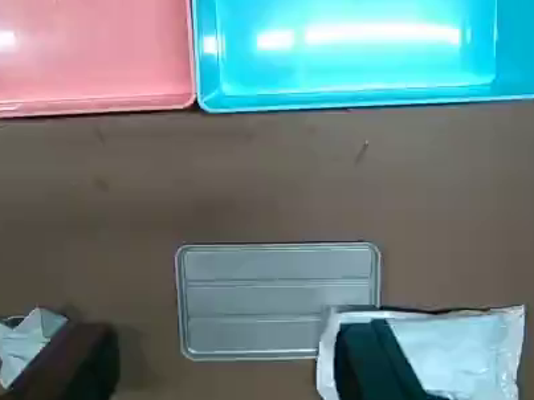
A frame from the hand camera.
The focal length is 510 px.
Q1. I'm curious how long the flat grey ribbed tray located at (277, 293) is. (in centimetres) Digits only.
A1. 24.0

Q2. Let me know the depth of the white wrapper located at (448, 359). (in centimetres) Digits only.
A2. 60.0

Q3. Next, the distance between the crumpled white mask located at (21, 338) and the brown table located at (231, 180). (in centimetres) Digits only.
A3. 31.7

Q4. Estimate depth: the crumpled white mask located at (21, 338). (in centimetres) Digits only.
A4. 61.1

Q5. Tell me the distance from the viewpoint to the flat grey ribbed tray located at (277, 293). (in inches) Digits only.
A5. 23.9

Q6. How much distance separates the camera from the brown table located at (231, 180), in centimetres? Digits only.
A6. 58.5

